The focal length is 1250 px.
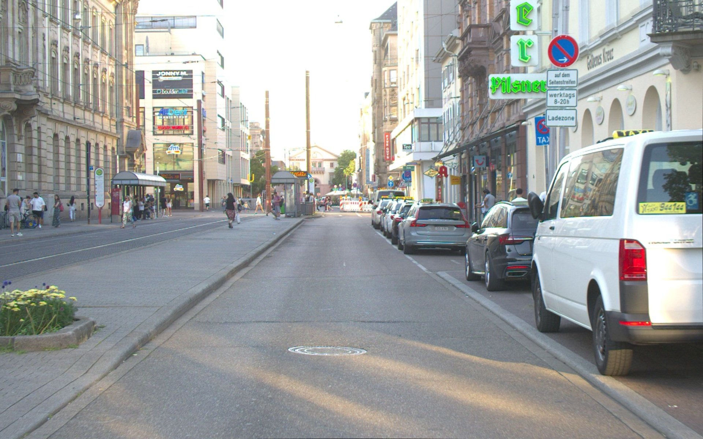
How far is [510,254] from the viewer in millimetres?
19118

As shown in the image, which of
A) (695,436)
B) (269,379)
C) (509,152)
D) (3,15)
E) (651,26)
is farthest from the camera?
(3,15)

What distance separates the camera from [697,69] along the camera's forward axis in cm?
2555

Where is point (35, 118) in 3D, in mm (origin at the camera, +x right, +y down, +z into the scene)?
(-16132, -4917, 64510)

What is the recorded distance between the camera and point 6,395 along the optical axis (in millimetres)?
9213

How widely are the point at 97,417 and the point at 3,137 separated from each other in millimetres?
53337

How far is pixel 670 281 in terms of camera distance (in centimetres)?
933

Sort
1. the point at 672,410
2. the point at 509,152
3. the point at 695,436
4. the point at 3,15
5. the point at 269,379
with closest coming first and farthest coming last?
the point at 695,436, the point at 672,410, the point at 269,379, the point at 509,152, the point at 3,15

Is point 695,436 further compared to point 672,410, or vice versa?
point 672,410

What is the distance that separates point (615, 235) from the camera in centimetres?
1004

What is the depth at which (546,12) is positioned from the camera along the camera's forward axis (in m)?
40.1

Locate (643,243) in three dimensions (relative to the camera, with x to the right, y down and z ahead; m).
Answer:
(2.21, 0.22, 9.41)

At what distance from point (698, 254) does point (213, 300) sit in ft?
30.3

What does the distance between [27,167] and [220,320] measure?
51413 mm

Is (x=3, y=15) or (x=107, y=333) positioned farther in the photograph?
(x=3, y=15)

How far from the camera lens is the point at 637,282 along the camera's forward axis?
30.9 ft

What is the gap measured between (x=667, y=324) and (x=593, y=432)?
1.48m

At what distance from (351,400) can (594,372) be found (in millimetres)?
2444

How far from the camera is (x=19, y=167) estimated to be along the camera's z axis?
63720 millimetres

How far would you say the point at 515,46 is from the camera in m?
45.7

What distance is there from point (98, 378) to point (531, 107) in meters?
38.5

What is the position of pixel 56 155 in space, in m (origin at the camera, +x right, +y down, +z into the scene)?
(-16.66, -3.38, 71.46)

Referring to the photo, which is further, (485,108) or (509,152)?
(485,108)
